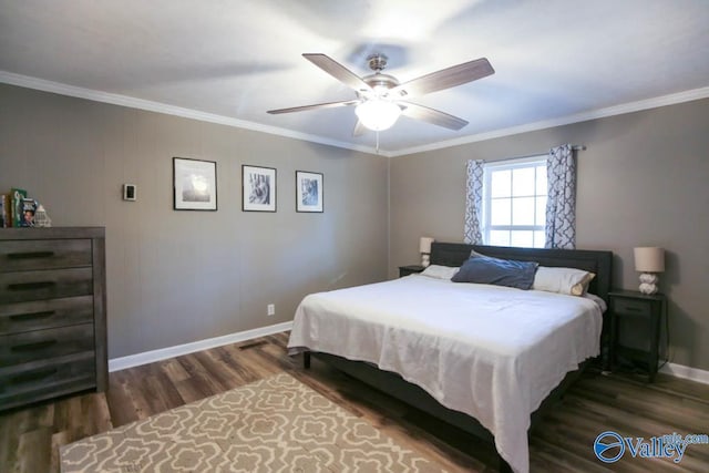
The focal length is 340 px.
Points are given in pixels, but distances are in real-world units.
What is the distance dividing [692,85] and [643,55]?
0.97 meters

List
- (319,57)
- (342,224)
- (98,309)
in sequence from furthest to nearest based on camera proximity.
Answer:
1. (342,224)
2. (98,309)
3. (319,57)

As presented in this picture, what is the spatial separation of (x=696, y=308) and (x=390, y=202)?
3667mm

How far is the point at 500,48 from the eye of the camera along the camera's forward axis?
2.18m

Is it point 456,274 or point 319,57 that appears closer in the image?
point 319,57

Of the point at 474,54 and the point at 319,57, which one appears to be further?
the point at 474,54

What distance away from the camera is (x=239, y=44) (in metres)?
2.13

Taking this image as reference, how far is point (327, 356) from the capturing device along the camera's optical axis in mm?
2879

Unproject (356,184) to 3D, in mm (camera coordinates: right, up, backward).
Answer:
(25, 768, -4977)

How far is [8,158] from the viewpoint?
8.50 feet

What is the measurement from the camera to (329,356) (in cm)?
286

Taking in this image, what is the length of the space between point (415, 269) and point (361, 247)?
3.00ft

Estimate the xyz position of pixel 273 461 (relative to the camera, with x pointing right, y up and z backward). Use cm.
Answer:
(-45, -126, -189)

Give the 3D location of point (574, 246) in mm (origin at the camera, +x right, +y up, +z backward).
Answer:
(2322, -105, -3564)

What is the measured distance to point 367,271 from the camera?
5164 mm

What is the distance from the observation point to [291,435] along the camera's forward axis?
83.1 inches

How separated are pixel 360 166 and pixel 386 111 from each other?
285cm

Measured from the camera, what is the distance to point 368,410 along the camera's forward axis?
2422mm

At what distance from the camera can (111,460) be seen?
6.16ft

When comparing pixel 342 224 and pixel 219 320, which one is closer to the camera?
pixel 219 320

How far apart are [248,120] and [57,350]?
8.76 feet

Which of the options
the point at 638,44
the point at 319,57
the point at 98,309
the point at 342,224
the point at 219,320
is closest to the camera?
the point at 319,57

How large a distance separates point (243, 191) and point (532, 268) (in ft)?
10.5
